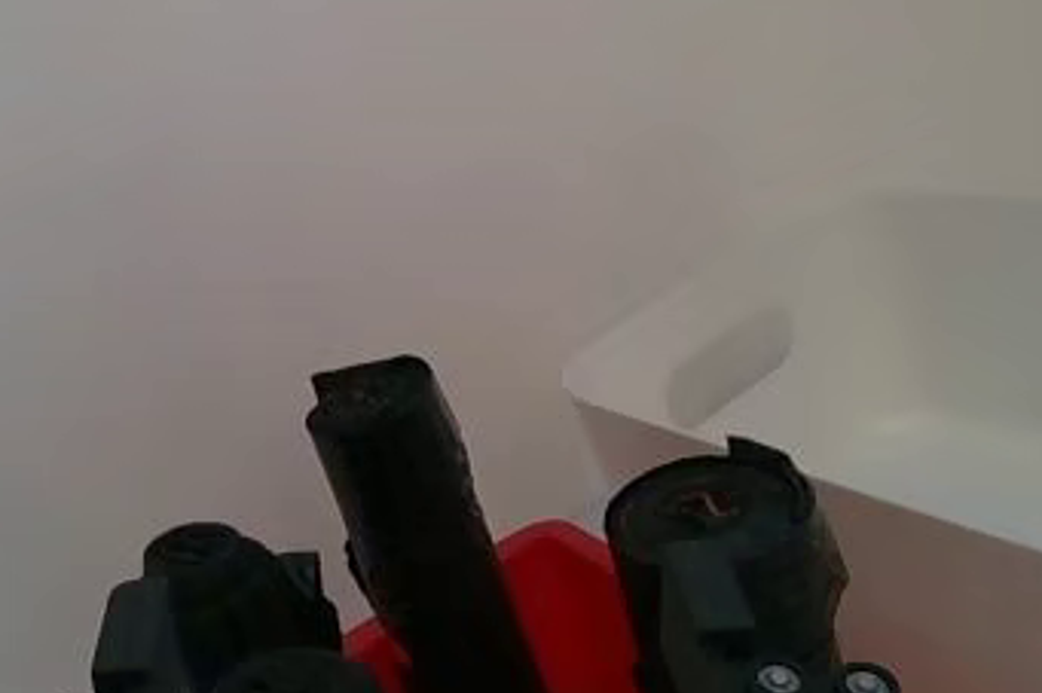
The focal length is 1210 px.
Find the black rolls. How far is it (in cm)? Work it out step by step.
Pixel: (426, 593)
Endpoints: (375, 612), (502, 569)
Apparent span = sqrt((502 - 375)**2 + (612 - 569)**2) = 134 px
True span ~ 4.4 cm
Depth = focal length * true span / apparent span = 1210 * 4.4 / 134 = 39.7 cm
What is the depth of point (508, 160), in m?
0.537
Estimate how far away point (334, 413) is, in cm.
37.5
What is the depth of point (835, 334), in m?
0.544
